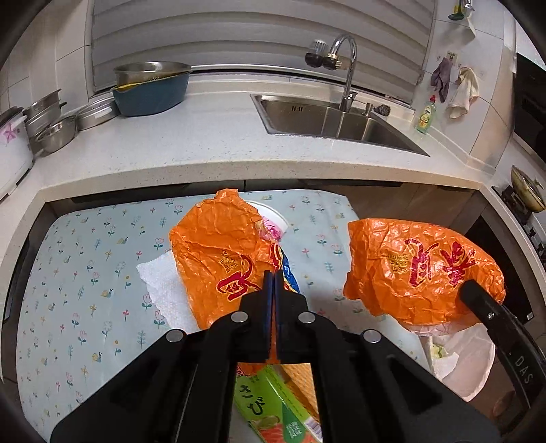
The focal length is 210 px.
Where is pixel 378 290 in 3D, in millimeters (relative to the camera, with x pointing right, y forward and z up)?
(74, 130, -49)

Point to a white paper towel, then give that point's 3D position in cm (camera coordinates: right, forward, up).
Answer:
(164, 290), at (-14.1, 23.5, -8.9)

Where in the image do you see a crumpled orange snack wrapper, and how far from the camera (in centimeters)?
(218,252), 14.4 centimeters

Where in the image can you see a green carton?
[273, 409]

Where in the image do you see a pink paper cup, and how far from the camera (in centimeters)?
(273,222), 29.7 centimeters

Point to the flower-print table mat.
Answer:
[85, 273]

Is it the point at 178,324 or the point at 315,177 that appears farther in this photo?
the point at 315,177

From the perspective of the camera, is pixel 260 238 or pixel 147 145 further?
pixel 147 145

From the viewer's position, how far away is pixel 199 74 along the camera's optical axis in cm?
65.4

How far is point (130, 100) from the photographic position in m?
0.435

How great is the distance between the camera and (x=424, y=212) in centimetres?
62.7

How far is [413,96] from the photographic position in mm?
873

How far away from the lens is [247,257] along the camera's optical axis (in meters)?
0.137

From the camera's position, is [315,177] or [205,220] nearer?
[205,220]

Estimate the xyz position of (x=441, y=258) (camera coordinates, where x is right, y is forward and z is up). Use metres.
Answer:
(0.127, 0.120, -0.028)

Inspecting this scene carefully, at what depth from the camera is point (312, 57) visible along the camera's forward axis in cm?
48.8

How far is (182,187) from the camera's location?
357 millimetres

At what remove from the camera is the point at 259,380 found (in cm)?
15.5

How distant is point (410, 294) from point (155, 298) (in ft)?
0.890

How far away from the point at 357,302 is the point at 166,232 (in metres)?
0.304

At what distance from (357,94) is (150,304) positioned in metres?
1.050

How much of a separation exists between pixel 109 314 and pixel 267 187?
355 mm
